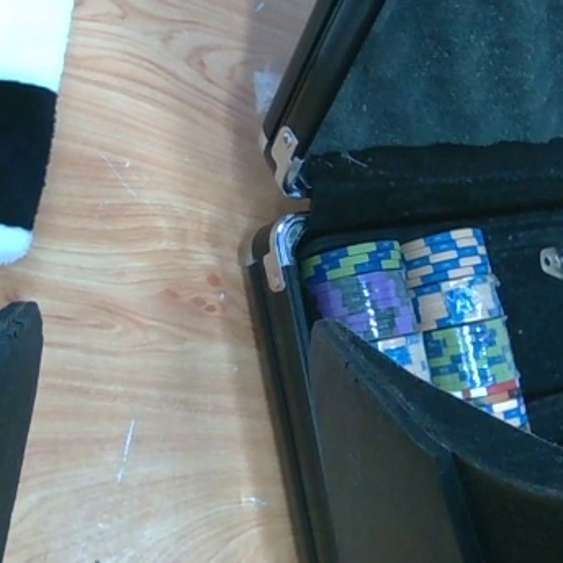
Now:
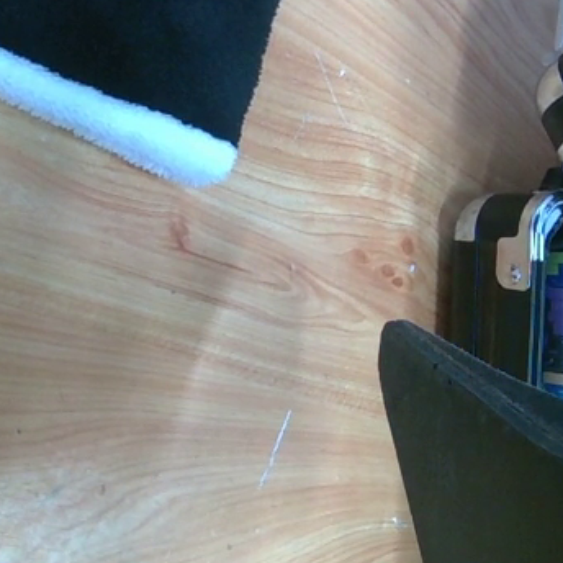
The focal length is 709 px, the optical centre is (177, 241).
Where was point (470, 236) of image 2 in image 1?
[251, 261]
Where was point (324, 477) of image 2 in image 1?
[176, 469]
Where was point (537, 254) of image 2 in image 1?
[286, 261]
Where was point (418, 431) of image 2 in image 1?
on the gripper
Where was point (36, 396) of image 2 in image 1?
out of view
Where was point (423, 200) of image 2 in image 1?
[220, 243]
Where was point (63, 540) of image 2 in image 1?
out of view
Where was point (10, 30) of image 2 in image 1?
out of view
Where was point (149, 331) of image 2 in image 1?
hidden
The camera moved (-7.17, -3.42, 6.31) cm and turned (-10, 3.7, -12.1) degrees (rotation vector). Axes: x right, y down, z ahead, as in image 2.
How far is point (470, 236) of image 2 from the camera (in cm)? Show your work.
Same point in image 1: (251, 261)
Lens distortion: small
Corrected for the turn = (251, 261) rotated by (10, -3.7, 12.1) degrees = (213, 148)
Disparity in x = 213 - 470 = -257 px
Pixels from centre = 213 - 177 = 36 px
Depth = (focal length · move right - pixels from centre · move ahead) / disparity = (709 · (-7.17) - 36 · 6.31) / (-257) = (-5083.53 - 227.16) / (-257) = -5310.69 / (-257) = 20.7 cm
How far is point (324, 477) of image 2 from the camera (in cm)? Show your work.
Same point in image 1: (176, 469)
Lens distortion: small
Corrected for the turn = (176, 469) rotated by (10, -3.7, 12.1) degrees = (98, 330)
Disparity in x = 98 - 324 = -226 px
Pixels from centre = 98 - 177 = -79 px
Depth = (focal length · move right - pixels from centre · move ahead) / disparity = (709 · (-7.17) - (-79) · 6.31) / (-226) = (-5083.53 - (-498.49)) / (-226) = -4585.04 / (-226) = 20.3 cm
